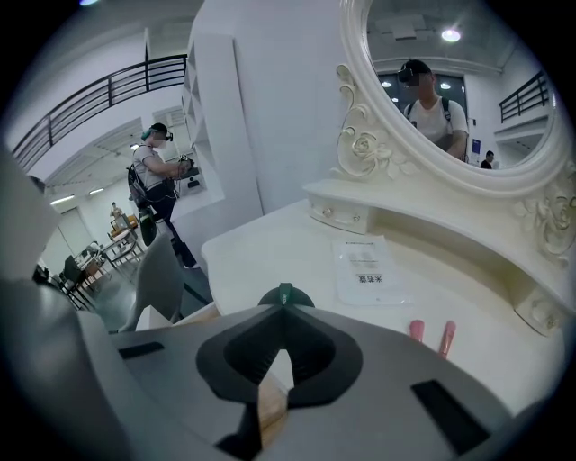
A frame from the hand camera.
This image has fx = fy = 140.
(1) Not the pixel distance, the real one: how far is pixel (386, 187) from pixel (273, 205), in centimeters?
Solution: 69.5 cm
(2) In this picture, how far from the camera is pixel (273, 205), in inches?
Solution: 34.8 in
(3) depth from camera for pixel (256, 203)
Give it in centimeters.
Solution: 96.9 cm
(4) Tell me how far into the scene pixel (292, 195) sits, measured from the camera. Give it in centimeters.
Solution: 68.1 cm
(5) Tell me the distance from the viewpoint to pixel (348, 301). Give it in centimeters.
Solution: 16.9 cm
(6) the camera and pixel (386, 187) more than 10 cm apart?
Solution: yes
